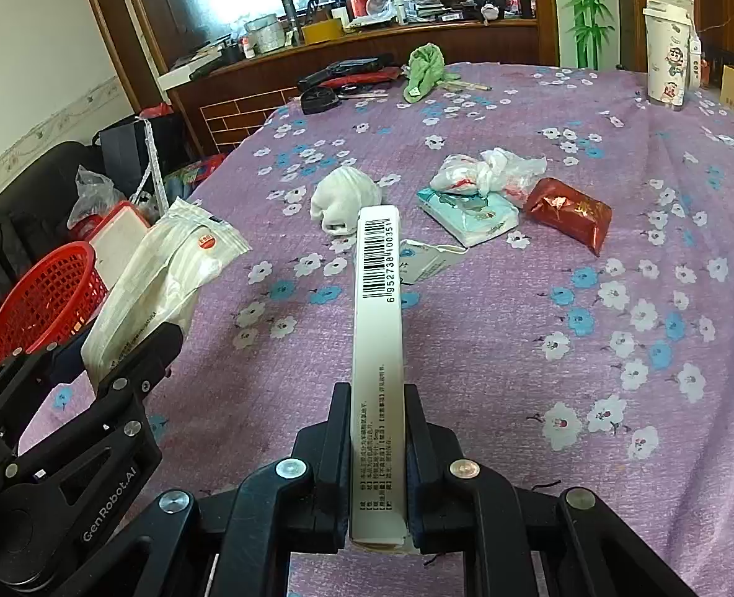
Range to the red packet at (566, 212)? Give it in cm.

Its depth is about 25.5 centimetres.

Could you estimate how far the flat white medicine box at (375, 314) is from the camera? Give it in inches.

4.4 inches from the camera.

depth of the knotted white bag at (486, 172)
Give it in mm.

Close to 280 millimetres.

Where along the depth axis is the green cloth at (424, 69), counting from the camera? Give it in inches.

Close to 21.7 inches.

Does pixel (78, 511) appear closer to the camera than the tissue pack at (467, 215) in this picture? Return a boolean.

True

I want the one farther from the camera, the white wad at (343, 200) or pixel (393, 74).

Pixel (393, 74) sits farther back.

